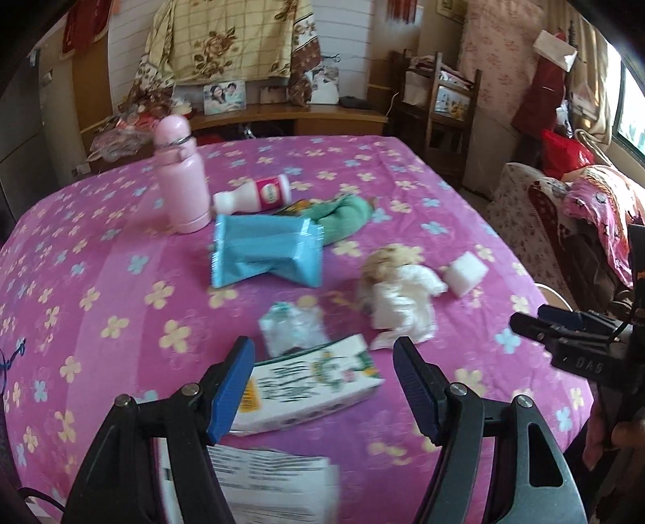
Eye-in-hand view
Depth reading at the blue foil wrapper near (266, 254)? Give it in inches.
Around 10.2 in.
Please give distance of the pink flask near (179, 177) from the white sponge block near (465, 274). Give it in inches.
Around 14.6 in.
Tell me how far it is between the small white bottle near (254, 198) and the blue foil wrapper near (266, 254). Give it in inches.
Around 4.8 in.
